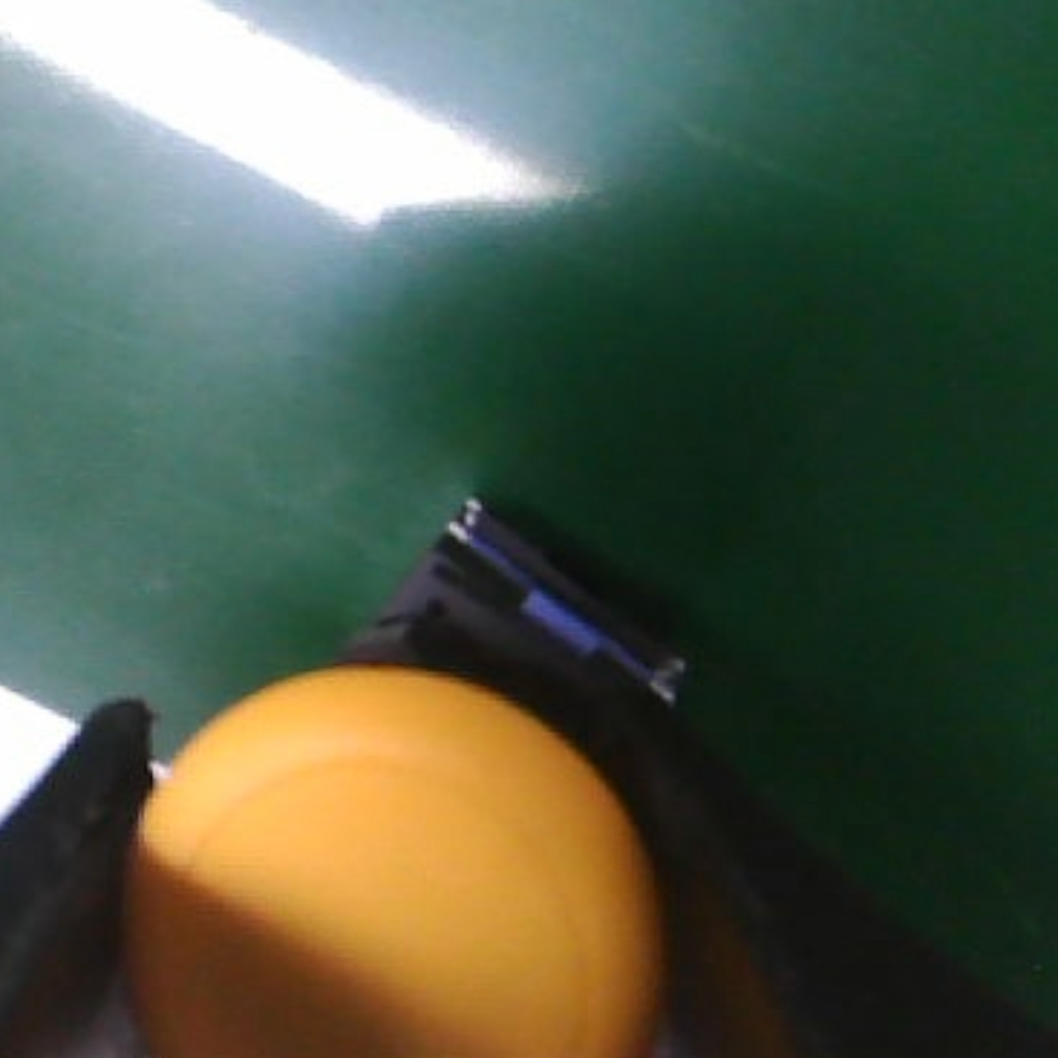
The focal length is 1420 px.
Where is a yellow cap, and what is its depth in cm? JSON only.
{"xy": [396, 932], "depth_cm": 9.2}
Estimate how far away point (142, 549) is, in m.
0.17
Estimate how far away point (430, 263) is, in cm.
16.5
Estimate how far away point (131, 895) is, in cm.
9.8
